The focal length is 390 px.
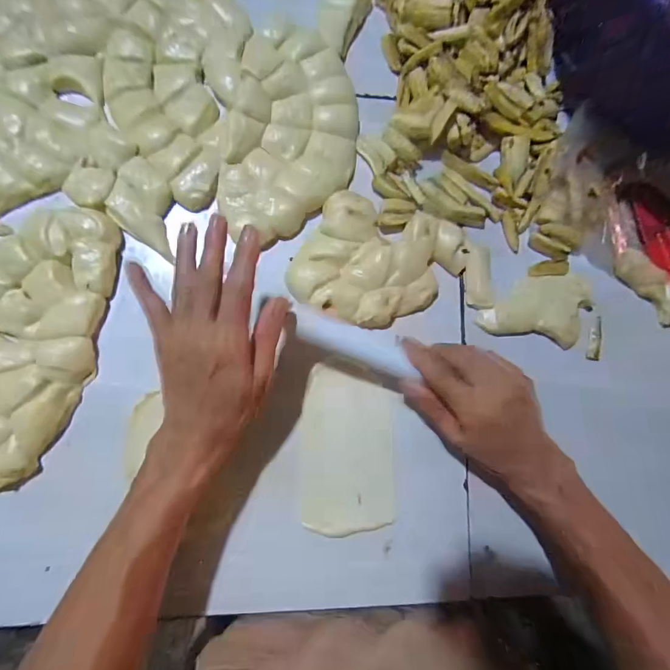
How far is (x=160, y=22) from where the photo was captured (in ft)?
1.26

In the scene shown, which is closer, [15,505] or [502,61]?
[15,505]

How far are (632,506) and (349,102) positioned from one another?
710 mm

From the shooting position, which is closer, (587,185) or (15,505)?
(15,505)

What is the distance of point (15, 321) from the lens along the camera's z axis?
1.113 ft

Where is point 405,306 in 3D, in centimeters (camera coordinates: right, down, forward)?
(6.9, -2.8, 38.2)

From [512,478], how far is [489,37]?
416mm

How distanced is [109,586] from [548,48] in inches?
23.54

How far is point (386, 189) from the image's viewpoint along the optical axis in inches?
15.33

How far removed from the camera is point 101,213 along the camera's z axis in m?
0.36

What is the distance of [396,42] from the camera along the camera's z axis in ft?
1.35

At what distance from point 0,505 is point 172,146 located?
0.36m

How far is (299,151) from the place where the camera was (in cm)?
38.4

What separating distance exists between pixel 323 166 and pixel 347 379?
0.21m

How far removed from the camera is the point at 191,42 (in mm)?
388

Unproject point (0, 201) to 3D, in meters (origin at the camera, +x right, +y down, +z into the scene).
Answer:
(-0.300, -0.119, 0.353)

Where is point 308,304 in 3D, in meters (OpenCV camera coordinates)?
(-0.025, -0.028, 0.371)

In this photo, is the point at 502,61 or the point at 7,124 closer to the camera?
the point at 7,124

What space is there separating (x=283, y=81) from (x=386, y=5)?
15.7 cm

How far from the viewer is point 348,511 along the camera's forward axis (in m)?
0.36

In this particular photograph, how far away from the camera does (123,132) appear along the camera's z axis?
0.37 metres
